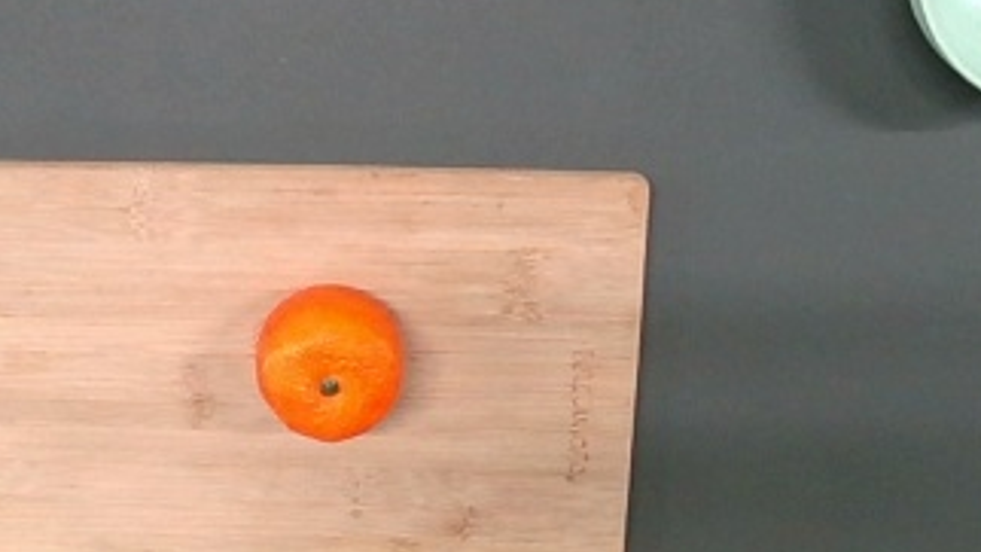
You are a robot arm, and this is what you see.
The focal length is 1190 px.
Comparing the fruit located at column 327, row 343 and the bamboo cutting board located at column 138, row 492, the physically smaller object is the fruit.
In image terms, the vertical direction the fruit located at column 327, row 343 must move to reach the bamboo cutting board located at column 138, row 492 is down.
The side of the image the fruit located at column 327, row 343 must move toward to reach the bamboo cutting board located at column 138, row 492 is the left.
